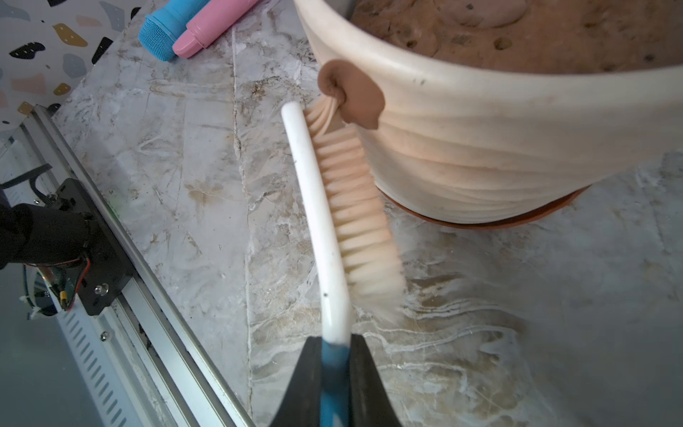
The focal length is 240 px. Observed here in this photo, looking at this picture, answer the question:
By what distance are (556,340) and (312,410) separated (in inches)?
8.49

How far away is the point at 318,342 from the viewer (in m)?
0.088

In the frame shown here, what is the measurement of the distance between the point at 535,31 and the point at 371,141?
0.342 feet

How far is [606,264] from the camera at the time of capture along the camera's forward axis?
0.184 m

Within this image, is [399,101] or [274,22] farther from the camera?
[274,22]

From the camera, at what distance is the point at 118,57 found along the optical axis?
408 mm

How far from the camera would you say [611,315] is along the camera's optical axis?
177mm

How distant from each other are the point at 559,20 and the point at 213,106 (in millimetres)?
351

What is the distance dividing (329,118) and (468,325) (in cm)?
19.1

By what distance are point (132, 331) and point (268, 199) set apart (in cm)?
21.3

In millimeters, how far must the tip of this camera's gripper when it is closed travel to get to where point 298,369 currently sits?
24

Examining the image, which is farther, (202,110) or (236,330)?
(202,110)

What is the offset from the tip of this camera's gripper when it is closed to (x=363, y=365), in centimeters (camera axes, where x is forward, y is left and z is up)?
(-2.0, -0.8, 0.6)

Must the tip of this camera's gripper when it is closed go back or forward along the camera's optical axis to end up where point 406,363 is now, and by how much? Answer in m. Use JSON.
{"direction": "forward", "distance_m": 0.107}

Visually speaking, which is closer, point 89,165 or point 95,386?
point 95,386

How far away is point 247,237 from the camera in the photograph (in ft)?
0.876

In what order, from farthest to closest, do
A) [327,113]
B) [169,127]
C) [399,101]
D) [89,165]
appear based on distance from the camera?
[89,165]
[169,127]
[327,113]
[399,101]

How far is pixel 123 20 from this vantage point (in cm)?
45.6

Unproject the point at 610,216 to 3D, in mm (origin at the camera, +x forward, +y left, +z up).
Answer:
(191, -219, -4)

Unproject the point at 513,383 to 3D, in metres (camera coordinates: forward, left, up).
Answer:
(0.182, -0.135, -0.121)

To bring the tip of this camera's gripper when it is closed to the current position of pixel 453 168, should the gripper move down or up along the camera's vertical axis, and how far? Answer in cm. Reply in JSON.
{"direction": "up", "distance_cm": 6.8}

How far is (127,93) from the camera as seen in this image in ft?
1.245

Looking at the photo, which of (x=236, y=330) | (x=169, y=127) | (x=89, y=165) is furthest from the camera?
(x=89, y=165)

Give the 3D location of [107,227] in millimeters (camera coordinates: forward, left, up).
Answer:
(319, 305, -20)

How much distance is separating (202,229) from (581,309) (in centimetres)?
36.5

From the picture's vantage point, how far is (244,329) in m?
0.244

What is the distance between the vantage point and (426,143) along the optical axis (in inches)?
3.76
